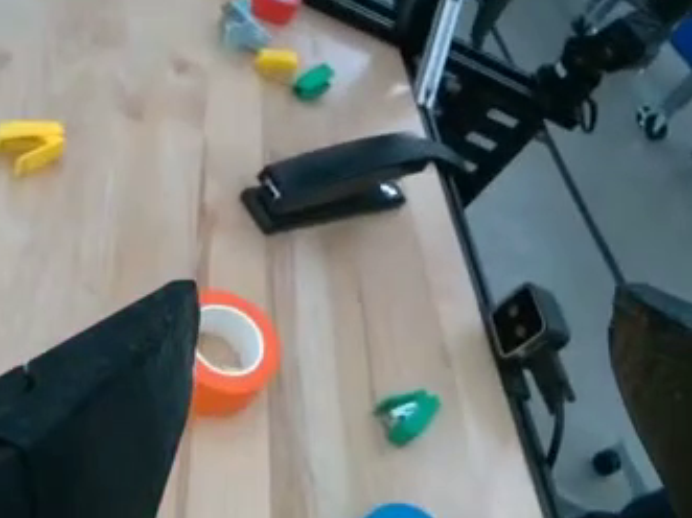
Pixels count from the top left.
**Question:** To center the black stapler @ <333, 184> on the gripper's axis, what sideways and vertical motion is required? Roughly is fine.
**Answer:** left 1 inch, down 4 inches

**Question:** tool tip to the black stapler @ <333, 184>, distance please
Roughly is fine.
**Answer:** around 14 inches

